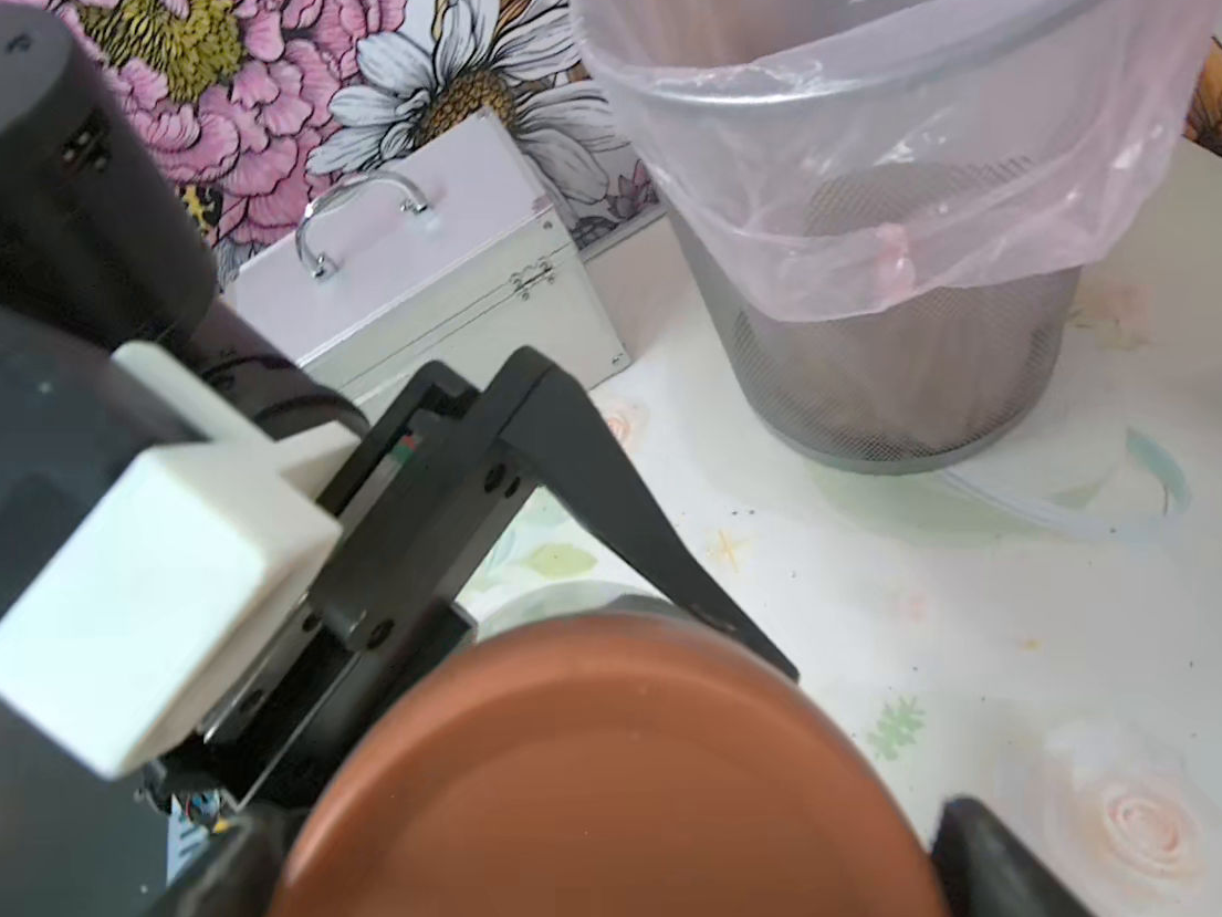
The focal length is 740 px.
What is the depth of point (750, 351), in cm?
45.8
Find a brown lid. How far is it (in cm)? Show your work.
Pixel: (607, 848)
Edge pixels: (304, 830), (909, 830)
Size in pixels = 909 − 304 = 605 px
Actual size ≈ 6.1 cm
Depth = focal length × actual size ÷ size in pixels = 740 × 6.1 ÷ 605 = 7.5 cm
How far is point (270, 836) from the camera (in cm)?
7.7
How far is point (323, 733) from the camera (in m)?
0.161
